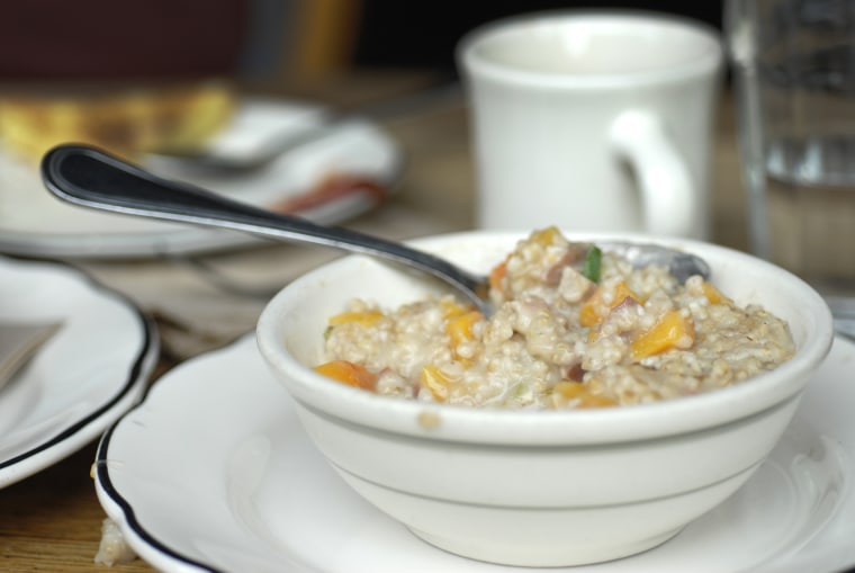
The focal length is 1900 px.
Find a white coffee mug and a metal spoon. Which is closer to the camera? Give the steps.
White coffee mug: at (593, 122), depth: about 63.7 cm
Metal spoon: at (222, 212), depth: about 51.7 cm
Compare the depths: 51.7 < 63.7
Answer: metal spoon
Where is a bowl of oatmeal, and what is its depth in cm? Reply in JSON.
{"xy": [545, 391], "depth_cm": 45.1}
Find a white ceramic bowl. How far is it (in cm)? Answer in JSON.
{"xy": [537, 453], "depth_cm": 41.1}
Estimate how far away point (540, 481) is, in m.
0.415
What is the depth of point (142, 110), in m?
0.892
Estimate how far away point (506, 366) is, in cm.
45.6
